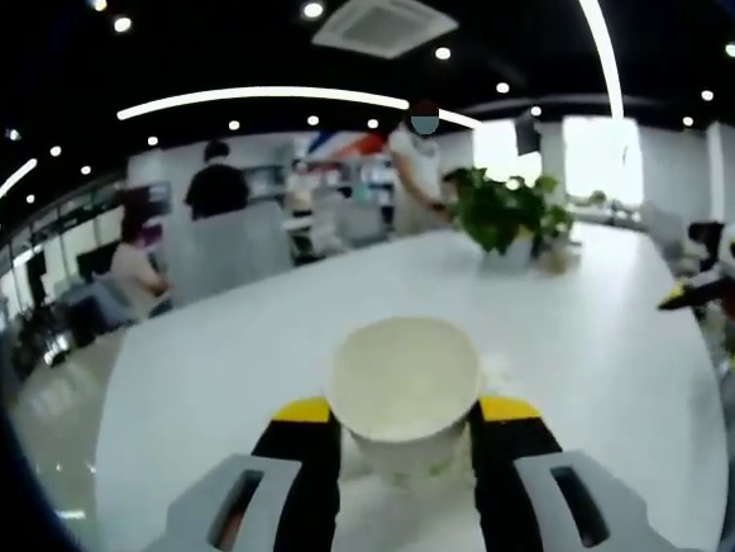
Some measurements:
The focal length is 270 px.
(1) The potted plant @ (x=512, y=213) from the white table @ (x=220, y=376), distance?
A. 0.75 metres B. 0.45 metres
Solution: A
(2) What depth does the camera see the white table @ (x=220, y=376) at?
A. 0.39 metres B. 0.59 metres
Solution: A
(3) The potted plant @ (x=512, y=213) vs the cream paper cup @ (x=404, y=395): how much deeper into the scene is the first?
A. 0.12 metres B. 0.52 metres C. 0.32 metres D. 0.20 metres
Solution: B
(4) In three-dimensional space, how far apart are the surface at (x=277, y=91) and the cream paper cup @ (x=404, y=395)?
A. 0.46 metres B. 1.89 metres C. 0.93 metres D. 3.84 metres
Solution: D
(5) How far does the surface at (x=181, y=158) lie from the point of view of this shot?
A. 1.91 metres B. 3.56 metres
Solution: B
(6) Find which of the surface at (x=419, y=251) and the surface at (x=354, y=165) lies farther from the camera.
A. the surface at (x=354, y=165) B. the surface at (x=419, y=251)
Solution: A
